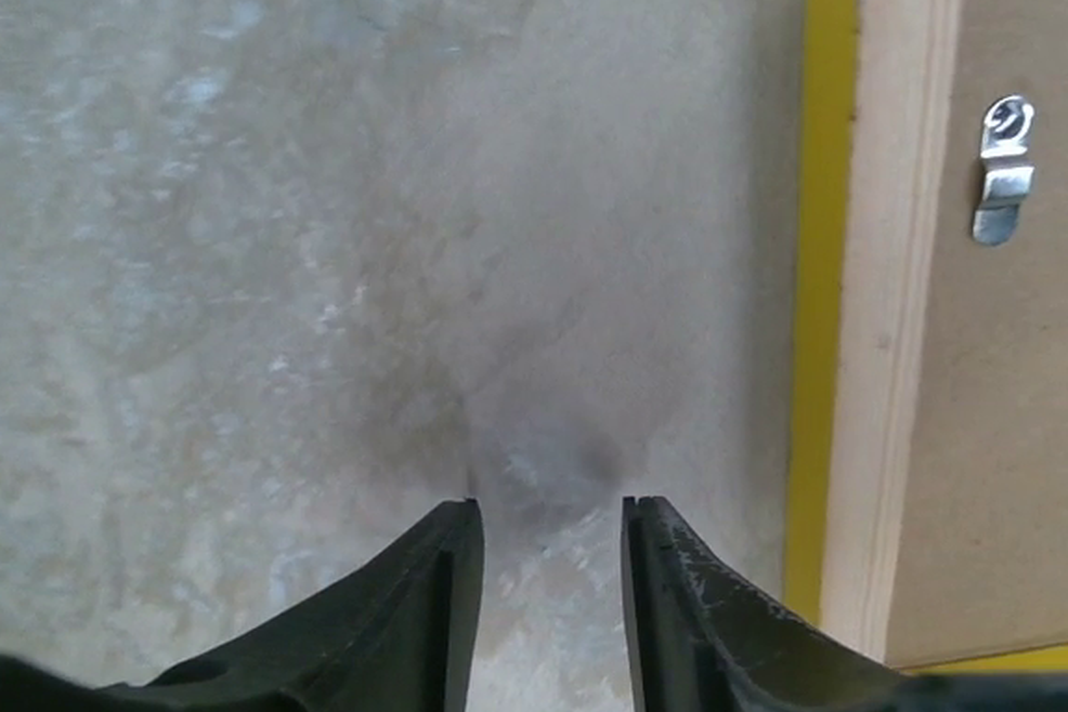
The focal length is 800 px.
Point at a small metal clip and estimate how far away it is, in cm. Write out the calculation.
Pixel: (1009, 119)
Edge pixels: (998, 245), (1013, 95)
Apparent span = √((1013 - 998)² + (245 - 95)²) = 151 px
Real span ≈ 2.5 cm
Depth = focal length × real span / apparent span = 800 × 2.5 / 151 = 13.2 cm
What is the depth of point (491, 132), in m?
0.127
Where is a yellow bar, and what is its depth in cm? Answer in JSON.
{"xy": [812, 320], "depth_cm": 14.8}
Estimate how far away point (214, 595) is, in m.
0.161
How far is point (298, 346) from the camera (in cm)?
13.9
